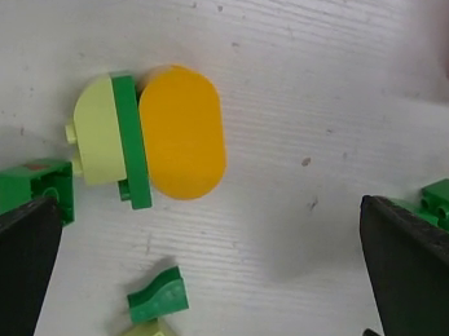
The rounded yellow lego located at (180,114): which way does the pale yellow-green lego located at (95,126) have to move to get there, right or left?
Right
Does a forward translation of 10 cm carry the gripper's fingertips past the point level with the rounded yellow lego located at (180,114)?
Yes
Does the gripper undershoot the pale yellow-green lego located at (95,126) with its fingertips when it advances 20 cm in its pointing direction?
No
